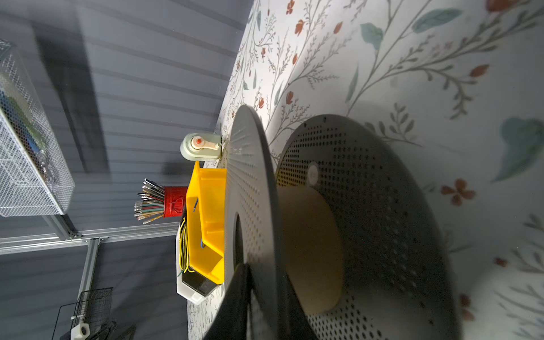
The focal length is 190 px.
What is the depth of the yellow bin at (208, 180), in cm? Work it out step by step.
Physical span ≈ 18.3 cm
Edge pixels: (204, 276), (206, 168)
Apparent span = sqrt((206 - 204)^2 + (276 - 168)^2) = 108 px
Distance from the camera = focal length * physical span / apparent span = 190 * 18.3 / 108 = 32.2 cm
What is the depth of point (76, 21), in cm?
32.8
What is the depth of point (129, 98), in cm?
45.4
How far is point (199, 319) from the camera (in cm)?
60.5
